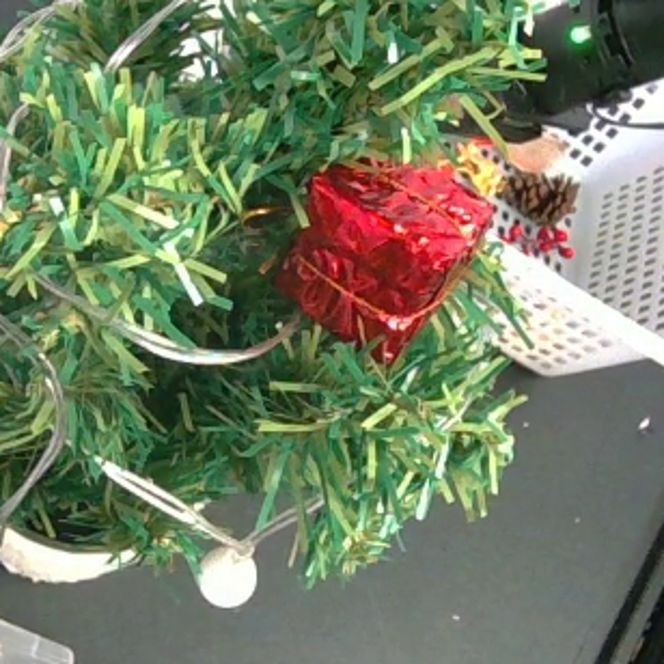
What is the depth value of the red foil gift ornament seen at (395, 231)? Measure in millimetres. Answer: I'd estimate 172mm.
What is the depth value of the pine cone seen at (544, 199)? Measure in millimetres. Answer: I'd estimate 582mm.
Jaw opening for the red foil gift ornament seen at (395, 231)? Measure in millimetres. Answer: Best guess: 35mm.
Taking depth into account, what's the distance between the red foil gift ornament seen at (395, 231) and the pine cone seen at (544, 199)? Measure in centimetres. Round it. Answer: The distance is about 44cm.
